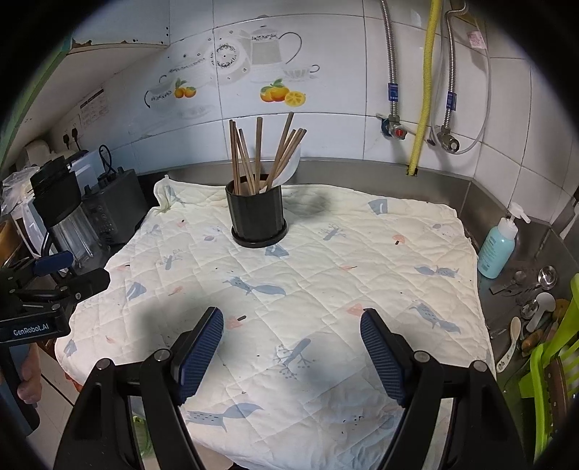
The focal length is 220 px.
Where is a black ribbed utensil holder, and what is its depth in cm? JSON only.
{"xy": [260, 226], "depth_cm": 39.6}
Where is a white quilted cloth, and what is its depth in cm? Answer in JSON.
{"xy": [292, 394], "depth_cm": 21.6}
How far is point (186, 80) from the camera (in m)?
0.38
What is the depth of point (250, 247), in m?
0.42
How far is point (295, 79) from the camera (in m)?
0.37
